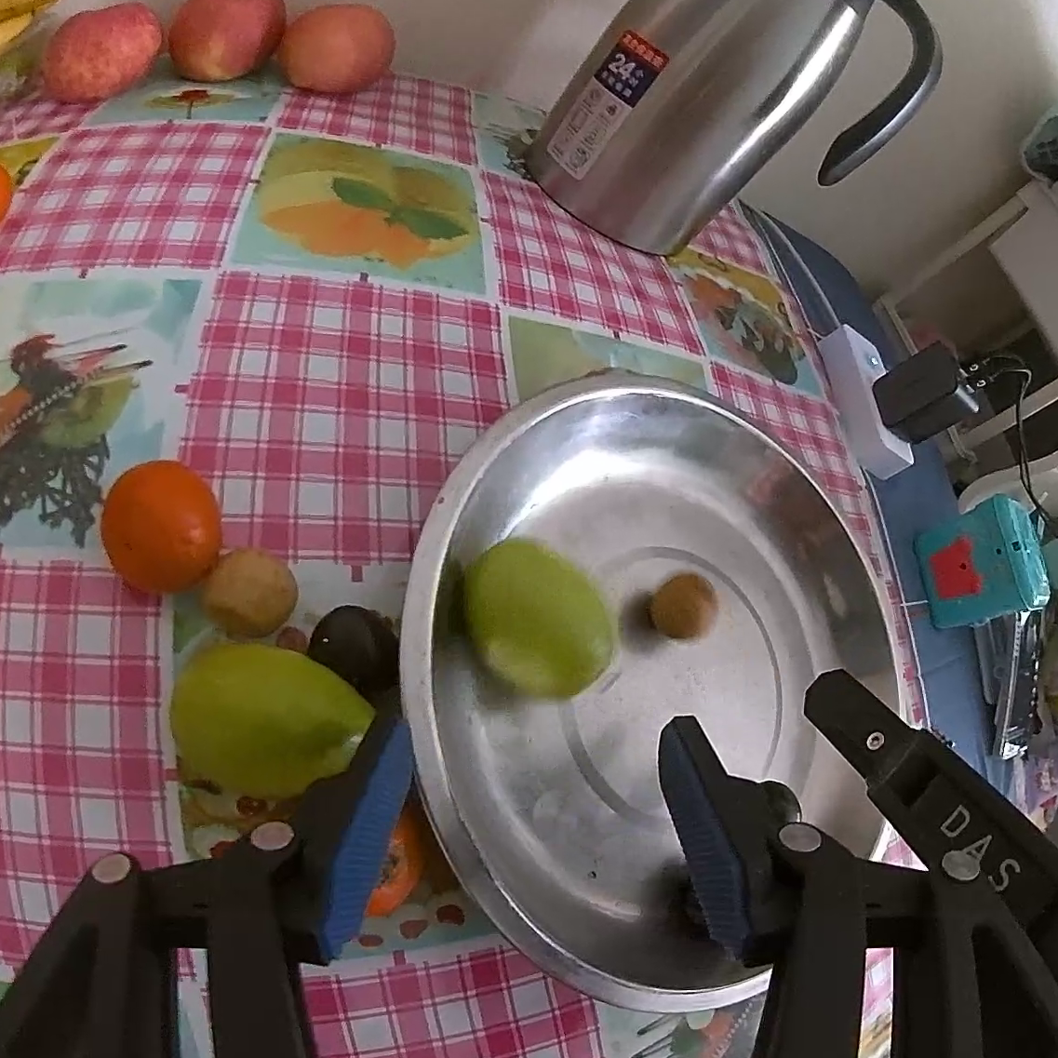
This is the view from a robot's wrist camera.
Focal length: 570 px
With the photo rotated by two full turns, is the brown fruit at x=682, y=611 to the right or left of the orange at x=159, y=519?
Right.
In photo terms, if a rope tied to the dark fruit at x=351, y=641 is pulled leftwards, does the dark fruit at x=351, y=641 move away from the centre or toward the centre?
Away from the centre.
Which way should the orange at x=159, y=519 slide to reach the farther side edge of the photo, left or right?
Right.
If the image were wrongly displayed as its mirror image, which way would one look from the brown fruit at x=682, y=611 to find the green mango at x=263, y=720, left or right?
Right.
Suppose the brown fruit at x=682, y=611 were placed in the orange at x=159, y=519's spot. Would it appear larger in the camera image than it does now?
Yes.
